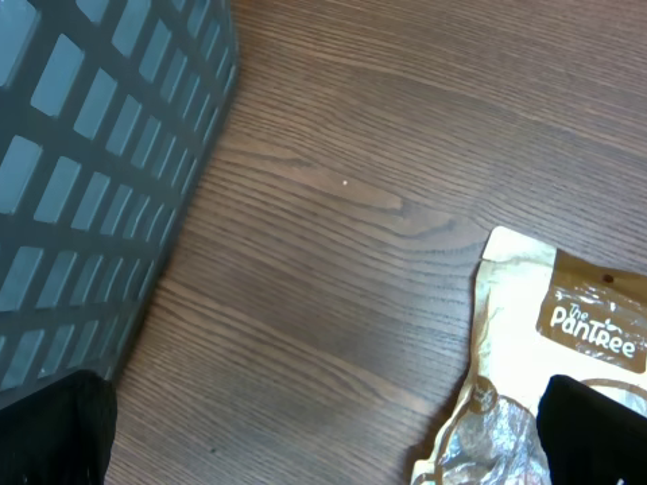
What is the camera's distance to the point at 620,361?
0.884ft

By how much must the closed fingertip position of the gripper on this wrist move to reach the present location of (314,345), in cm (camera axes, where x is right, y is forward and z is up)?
(-0.4, 21.6, -3.9)

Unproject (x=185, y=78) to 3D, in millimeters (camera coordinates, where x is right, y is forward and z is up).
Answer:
(-74, 233, 88)

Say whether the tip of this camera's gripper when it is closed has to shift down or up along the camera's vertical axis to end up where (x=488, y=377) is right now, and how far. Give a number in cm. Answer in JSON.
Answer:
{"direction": "down", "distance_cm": 5.0}

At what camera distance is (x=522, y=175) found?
31.1 centimetres

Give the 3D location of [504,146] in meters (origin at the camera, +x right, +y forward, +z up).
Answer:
(0.130, 0.315, 0.069)

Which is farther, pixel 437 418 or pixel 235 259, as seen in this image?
pixel 235 259

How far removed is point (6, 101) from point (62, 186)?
43 millimetres

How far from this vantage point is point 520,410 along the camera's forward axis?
26.6 centimetres

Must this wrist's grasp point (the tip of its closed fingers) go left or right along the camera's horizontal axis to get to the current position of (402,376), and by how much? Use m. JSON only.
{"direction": "right", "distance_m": 0.057}

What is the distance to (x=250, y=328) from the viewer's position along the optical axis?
31.7 cm

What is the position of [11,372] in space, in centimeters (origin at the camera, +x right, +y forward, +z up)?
(-12.8, 17.6, -5.3)

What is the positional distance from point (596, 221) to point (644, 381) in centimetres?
10.6

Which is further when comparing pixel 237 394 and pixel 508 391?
pixel 237 394

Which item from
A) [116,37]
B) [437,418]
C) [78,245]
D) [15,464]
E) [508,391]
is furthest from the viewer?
[437,418]

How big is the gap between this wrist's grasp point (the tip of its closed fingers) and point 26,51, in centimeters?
13.2

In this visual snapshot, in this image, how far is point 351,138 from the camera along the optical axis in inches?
12.89

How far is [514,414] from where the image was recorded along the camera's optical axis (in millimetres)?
266

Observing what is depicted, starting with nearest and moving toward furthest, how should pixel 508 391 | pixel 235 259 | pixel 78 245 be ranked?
1. pixel 78 245
2. pixel 508 391
3. pixel 235 259

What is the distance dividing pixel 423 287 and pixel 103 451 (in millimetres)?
244

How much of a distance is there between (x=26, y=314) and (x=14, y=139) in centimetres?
7.4

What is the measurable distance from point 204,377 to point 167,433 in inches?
1.88

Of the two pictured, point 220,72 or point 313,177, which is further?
point 313,177

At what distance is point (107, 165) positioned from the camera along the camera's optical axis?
0.19 m

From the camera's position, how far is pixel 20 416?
71 mm

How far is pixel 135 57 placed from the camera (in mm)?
184

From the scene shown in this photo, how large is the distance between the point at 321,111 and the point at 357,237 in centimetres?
10.1
